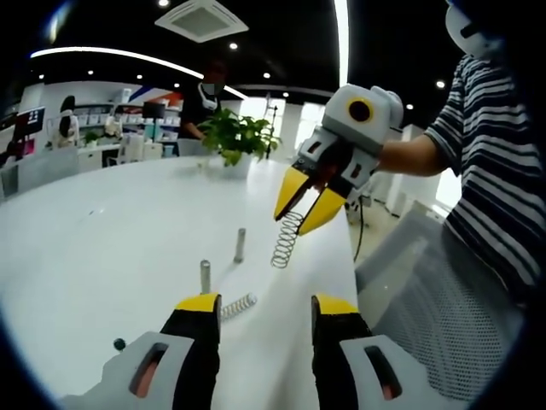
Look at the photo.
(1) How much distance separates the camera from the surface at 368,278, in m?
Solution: about 0.293 metres
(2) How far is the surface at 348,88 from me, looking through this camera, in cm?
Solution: about 14.1 centimetres
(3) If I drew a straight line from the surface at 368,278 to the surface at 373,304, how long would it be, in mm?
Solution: about 58 millimetres
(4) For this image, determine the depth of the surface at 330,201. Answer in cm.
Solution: about 14.3 centimetres
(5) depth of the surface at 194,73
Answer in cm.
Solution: about 343.4 centimetres
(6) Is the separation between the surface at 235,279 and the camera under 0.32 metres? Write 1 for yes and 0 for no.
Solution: 1
